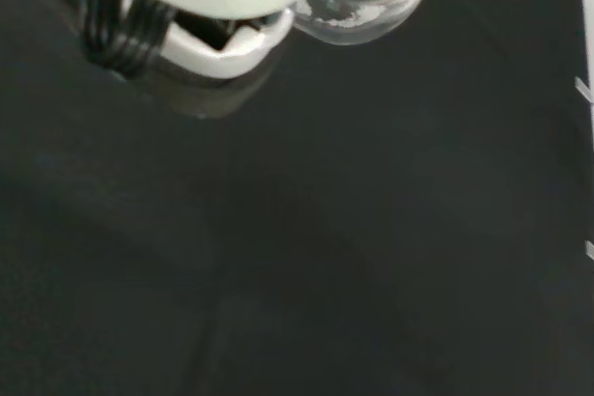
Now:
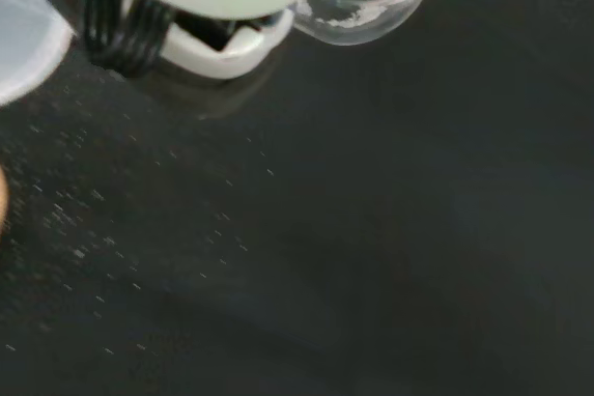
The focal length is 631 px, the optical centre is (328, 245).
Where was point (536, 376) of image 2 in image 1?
[401, 315]
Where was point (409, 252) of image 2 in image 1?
[296, 178]
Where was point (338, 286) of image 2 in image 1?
[214, 203]
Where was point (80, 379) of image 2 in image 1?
out of view
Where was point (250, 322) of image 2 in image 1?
[109, 228]
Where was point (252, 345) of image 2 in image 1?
[109, 252]
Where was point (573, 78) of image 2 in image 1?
[488, 28]
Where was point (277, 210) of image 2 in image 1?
[156, 112]
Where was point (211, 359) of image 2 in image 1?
[59, 261]
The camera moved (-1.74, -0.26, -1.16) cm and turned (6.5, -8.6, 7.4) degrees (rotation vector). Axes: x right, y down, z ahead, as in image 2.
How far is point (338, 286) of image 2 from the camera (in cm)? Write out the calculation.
Same point in image 1: (214, 203)
Lens distortion: small
Without the rotation = (214, 203) rotated by (-6.5, 8.6, -7.4) degrees = (310, 283)
Disparity in x = 310 - 338 = -28 px
Pixels from centre = 310 - 328 = -18 px
Depth = (focal length * move right - pixels from centre * move ahead) / disparity = (631 * (-1.74) - (-18) * (-1.16)) / (-28) = (-1097.94 - 20.88) / (-28) = -1118.82 / (-28) = 40.0 cm
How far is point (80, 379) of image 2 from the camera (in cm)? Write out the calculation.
Same point in image 1: out of view, so can't triangulate
Estimated depth ≈ 29.6 cm
